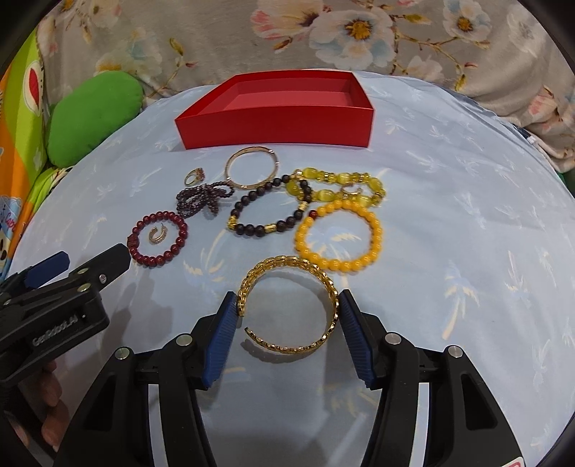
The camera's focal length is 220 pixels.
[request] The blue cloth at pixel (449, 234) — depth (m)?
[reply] Approx. 0.148 meters.
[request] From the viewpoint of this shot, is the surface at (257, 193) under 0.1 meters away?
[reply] No.
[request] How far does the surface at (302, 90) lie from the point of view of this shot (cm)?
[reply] Approx. 36.1 centimeters.
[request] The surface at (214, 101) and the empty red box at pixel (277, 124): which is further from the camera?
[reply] The surface at (214, 101).
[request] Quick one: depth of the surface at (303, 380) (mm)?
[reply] Approx. 101 millimeters.
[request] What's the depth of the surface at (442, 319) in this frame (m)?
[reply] Approx. 0.111 meters.
